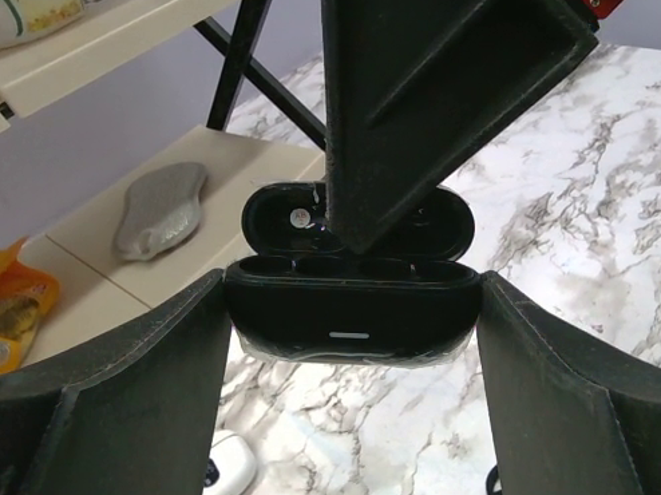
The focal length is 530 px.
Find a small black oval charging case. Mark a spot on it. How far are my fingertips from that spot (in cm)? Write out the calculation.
Where the fingertips would meet: pixel (355, 285), depth ≈ 14.9 cm
Small black oval charging case: pixel (308, 300), depth ≈ 12.9 cm
Forward = object depth - fingertip depth = 12.9 - 14.9 = -2.0 cm
Right of the fingertips ≈ -1.1 cm
Down from the fingertips ≈ 0.1 cm
Straight-line distance = √(forward² + right² + down²) = √((-2.0)² + (-1.1)² + 0.1²) = 2.3 cm
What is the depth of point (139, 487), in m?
0.089
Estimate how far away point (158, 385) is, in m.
0.097
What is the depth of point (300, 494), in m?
0.326
